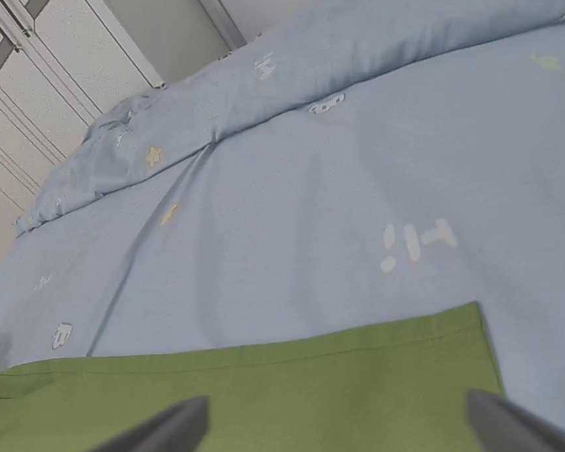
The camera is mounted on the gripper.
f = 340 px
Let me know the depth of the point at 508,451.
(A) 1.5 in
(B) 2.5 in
(B)
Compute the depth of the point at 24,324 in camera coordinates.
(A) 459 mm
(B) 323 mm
(A)
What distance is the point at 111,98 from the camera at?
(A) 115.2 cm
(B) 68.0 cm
(A)
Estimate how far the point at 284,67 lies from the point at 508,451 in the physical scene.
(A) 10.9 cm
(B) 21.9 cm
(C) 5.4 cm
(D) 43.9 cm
(D)
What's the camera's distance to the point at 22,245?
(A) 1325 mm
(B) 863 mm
(B)
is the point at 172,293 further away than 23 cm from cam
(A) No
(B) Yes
(B)
